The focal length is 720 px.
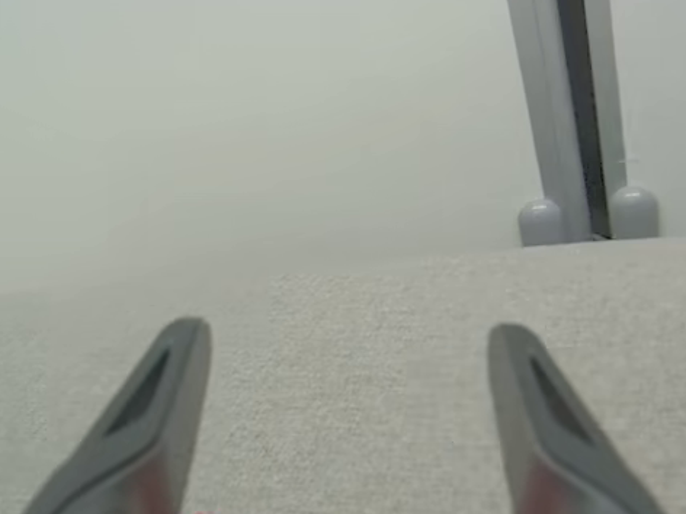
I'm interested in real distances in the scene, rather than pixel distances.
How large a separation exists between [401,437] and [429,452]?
13mm

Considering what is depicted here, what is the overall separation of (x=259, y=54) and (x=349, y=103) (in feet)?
0.305

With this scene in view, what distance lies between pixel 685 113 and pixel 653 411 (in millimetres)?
415

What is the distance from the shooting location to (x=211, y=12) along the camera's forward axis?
0.656 m

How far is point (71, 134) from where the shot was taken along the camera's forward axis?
2.568 ft

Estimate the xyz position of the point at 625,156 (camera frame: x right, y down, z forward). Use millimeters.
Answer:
(239, -86, 606)

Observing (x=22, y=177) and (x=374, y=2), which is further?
(x=22, y=177)

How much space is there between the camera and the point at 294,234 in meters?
0.753

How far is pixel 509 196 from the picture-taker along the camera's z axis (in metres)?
0.652

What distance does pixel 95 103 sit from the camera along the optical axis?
2.463 feet

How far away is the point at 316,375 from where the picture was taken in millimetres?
305

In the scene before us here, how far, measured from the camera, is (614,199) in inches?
24.36

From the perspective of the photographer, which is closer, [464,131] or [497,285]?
[497,285]

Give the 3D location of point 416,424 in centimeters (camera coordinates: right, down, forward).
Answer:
(2.7, 6.1, 25.8)

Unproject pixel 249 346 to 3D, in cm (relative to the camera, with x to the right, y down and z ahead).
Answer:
(-4.6, 4.3, 34.8)

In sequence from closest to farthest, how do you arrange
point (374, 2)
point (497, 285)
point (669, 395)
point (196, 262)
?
point (669, 395), point (497, 285), point (374, 2), point (196, 262)

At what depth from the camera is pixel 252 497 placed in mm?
249

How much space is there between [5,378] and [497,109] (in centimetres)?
43.3

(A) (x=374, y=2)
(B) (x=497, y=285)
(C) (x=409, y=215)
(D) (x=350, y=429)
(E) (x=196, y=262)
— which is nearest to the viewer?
(D) (x=350, y=429)

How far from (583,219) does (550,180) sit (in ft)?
0.160

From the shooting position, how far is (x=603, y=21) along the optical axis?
0.558 metres

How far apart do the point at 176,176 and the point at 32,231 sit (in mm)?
243
